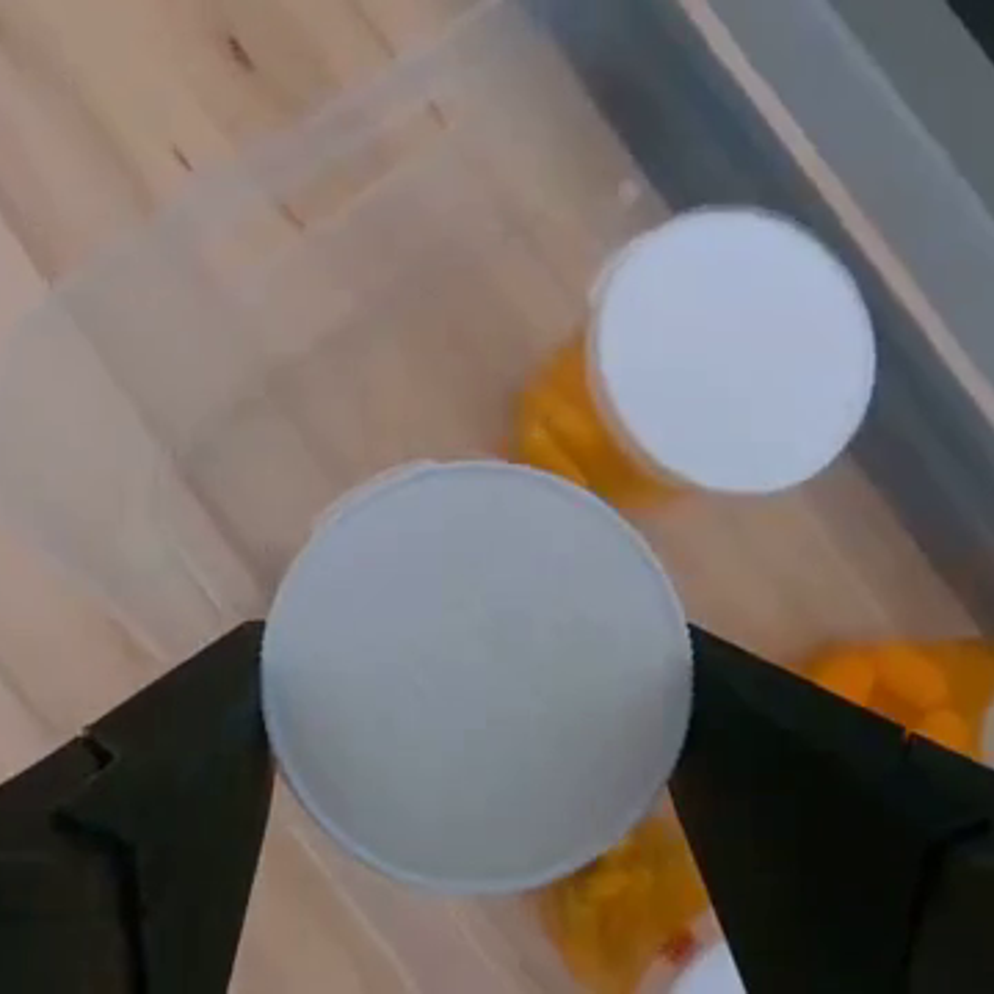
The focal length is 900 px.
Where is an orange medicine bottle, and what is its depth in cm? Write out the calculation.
Position in the image: (479, 677)
Opposite edges: (476, 462), (476, 893)
Span in pixels = 893 − 462 = 431 px
Real span ≈ 4.4 cm
Depth = focal length × real span / span in pixels = 900 × 4.4 / 431 = 9.2 cm
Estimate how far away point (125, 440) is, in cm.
19.9
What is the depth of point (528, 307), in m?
0.209
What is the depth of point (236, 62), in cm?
20.7
